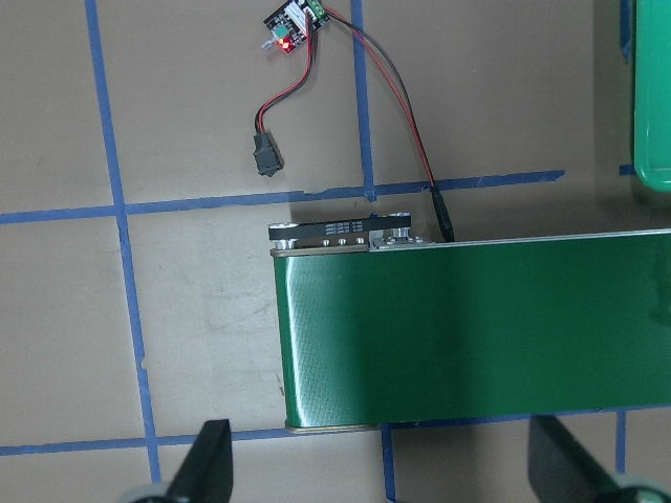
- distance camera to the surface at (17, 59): 17.5 in
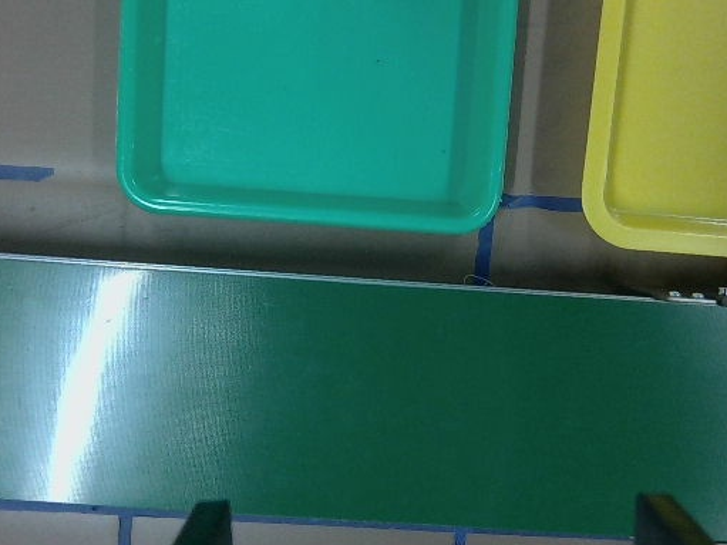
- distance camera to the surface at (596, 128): 16.6 in
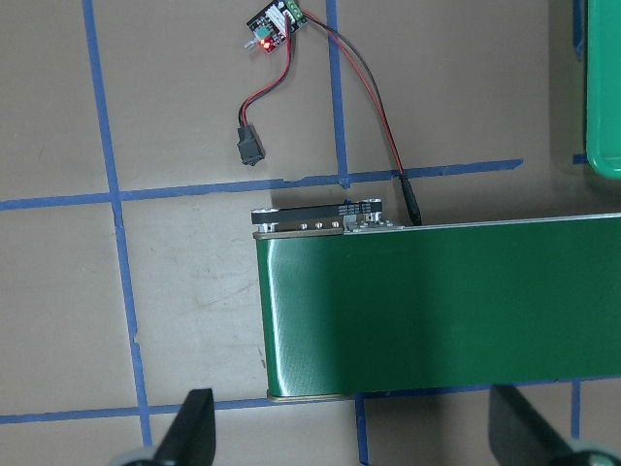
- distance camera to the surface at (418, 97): 17.9 in
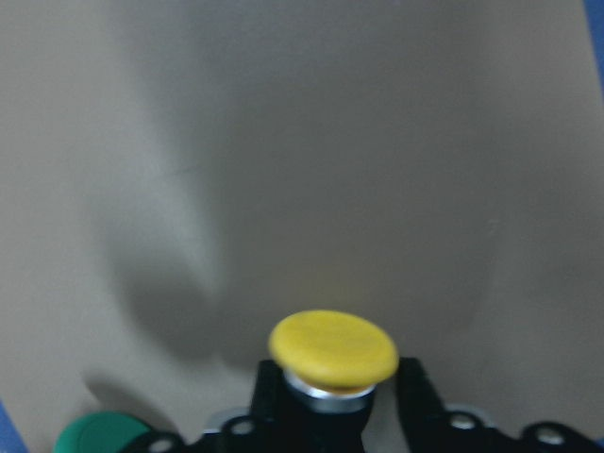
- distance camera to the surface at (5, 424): 6.4 in
